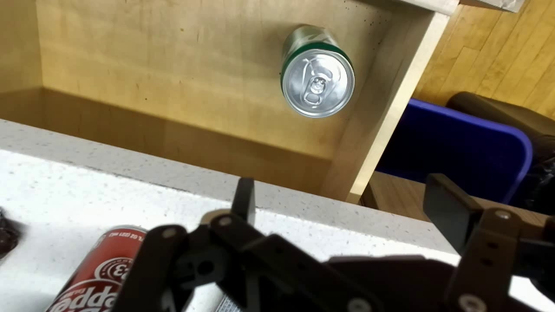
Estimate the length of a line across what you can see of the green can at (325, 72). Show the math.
Actual span ≈ 5.1 cm
Edges: (282, 69), (353, 74)
Span in the image = √((353 - 282)² + (74 - 69)²) = 71 px
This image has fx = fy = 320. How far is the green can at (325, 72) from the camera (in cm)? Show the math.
Distance from the camera = focal length · actual span / span in the image = 320 · 5.1 / 71 = 23.0 cm
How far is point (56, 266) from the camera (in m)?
0.272
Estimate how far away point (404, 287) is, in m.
0.086
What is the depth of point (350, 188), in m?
0.293
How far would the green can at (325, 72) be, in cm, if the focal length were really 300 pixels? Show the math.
Distance from the camera = focal length · actual span / span in the image = 300 · 5.1 / 71 = 21.5 cm
